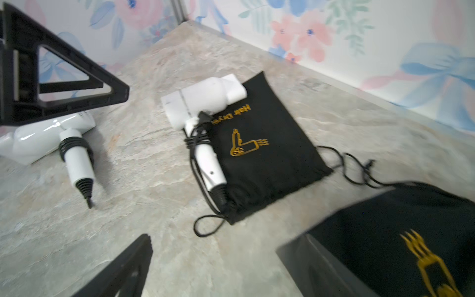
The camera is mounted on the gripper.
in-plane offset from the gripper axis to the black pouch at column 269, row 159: Right: 7.1 cm, then down: 5.5 cm.
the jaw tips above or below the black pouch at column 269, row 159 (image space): Below.
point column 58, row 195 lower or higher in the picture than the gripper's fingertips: Higher.
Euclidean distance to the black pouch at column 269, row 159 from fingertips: 20.6 cm.
